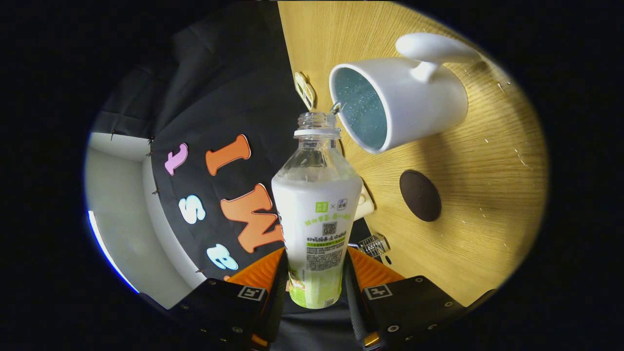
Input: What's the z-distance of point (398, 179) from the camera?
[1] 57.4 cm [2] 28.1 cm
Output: 2
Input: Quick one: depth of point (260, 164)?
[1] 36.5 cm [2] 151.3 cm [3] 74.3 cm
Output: 3
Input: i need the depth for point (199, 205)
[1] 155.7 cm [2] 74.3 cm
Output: 2
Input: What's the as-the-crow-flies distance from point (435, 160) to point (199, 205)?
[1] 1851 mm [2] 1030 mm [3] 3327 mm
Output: 2
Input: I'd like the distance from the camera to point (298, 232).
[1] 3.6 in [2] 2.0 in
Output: 1
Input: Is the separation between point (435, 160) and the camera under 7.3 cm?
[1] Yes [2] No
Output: 2
